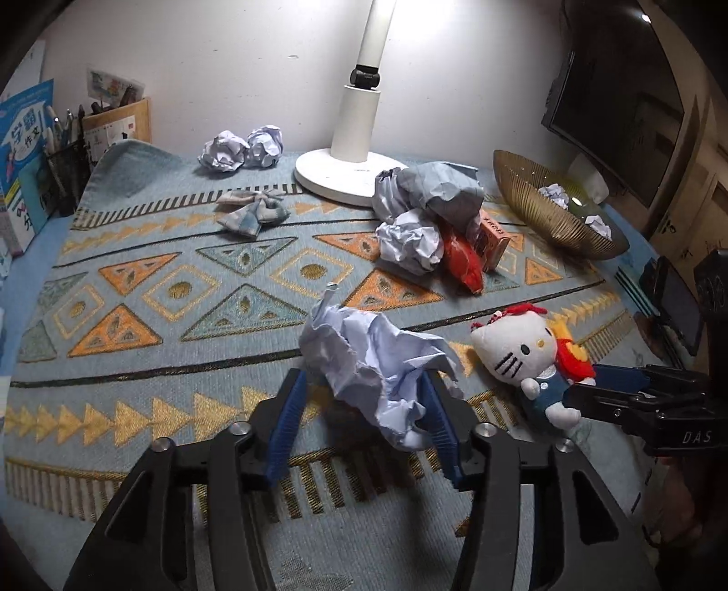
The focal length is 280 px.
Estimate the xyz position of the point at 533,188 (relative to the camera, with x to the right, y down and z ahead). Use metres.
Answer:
(0.208, -0.138, 0.268)

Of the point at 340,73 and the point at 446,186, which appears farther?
the point at 340,73

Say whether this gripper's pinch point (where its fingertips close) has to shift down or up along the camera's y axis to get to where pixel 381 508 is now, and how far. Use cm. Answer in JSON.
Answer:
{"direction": "down", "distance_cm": 6.2}

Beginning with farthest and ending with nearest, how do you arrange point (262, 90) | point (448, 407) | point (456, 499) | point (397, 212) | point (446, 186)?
point (262, 90), point (397, 212), point (446, 186), point (456, 499), point (448, 407)

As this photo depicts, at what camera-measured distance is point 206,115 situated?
0.268 meters

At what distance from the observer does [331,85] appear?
29.8 cm

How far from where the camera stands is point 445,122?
0.383 metres

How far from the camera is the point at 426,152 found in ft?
1.378

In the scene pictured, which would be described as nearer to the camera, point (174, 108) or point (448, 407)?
point (448, 407)

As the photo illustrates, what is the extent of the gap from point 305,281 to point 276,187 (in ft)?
0.505

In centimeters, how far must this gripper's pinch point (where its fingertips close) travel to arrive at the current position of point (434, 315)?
8.8

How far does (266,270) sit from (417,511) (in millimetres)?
182

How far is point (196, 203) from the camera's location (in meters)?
0.240

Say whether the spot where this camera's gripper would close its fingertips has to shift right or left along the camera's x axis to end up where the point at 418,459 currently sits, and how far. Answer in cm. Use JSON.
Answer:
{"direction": "right", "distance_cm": 3.0}

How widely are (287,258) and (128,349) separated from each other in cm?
13.4

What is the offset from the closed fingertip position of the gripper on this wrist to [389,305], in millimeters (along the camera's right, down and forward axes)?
(20, -33, 64)

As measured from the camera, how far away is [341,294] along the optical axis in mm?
193

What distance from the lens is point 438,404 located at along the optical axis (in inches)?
3.55

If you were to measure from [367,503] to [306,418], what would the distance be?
2.07 inches

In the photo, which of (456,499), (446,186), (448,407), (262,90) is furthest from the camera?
(262,90)

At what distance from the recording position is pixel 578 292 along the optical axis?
0.878ft

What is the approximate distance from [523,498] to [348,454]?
108 millimetres

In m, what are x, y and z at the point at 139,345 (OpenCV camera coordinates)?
(-0.138, 0.026, 0.132)

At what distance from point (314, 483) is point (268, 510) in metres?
0.026

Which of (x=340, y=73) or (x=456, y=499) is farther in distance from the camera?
(x=340, y=73)

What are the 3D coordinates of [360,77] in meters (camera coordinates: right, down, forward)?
(0.000, -0.263, 0.247)

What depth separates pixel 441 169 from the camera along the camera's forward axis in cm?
19.3
